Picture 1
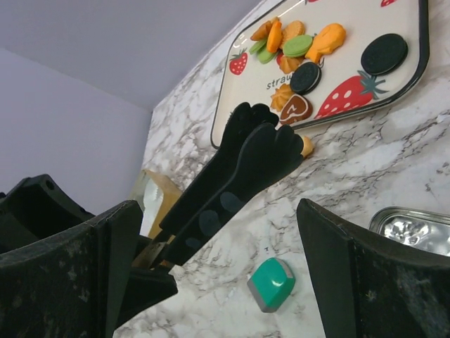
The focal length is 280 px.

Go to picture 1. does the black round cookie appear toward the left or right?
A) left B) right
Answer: B
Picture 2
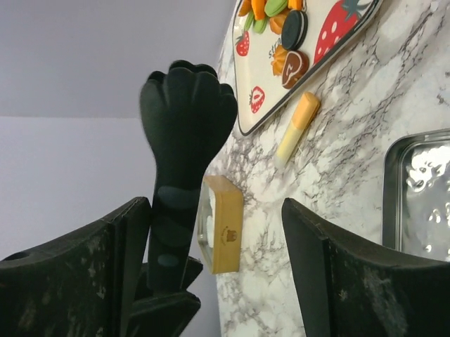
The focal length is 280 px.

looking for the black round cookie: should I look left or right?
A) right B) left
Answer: A
